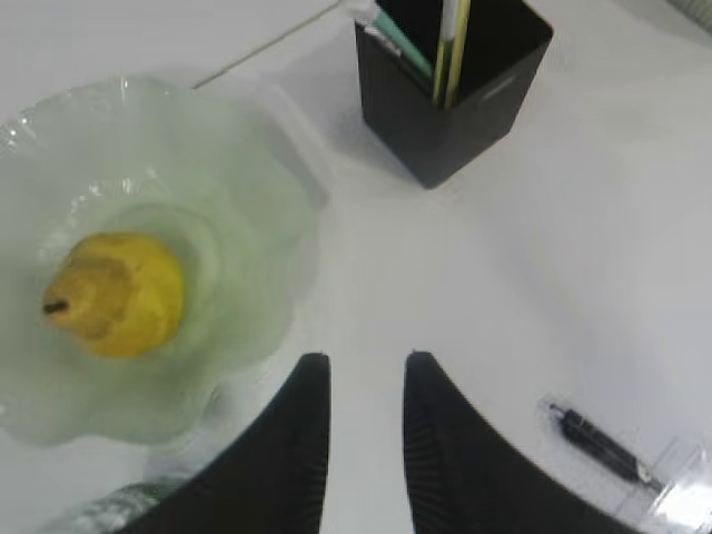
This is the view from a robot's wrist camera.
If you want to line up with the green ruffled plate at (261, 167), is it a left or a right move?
Left, I think.
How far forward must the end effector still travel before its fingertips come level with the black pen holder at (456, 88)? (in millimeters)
Looks like 240 millimeters.
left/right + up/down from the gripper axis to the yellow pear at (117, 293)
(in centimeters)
The gripper should go 12.7 centimeters to the left and 5.1 centimeters down.
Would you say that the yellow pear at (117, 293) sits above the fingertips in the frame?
Yes.
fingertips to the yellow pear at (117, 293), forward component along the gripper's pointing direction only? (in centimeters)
It's 15.5 centimeters.
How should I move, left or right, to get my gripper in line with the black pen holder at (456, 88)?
Right, no doubt.
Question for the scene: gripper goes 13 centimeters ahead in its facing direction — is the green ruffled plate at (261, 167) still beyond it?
Yes.
